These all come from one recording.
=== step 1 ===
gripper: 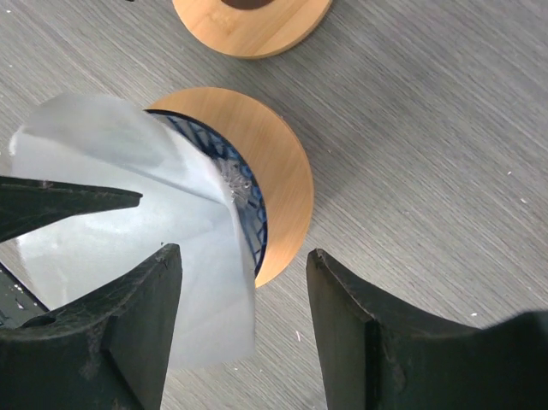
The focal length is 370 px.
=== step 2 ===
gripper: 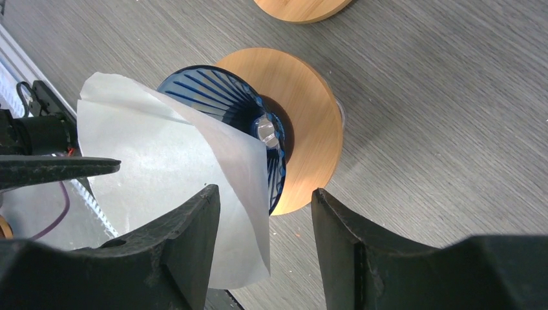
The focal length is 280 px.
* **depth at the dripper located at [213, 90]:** 16.3 centimeters
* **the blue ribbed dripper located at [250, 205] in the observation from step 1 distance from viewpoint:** 14.8 centimeters
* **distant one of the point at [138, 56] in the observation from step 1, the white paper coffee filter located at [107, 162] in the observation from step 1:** the point at [138, 56] in the observation from step 1
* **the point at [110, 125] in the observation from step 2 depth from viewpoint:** 13.9 centimeters
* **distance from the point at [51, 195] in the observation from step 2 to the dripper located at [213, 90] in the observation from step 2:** 57.0 centimeters
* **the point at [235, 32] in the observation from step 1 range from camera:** 25.4 centimeters
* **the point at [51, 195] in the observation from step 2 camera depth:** 55.1 centimeters
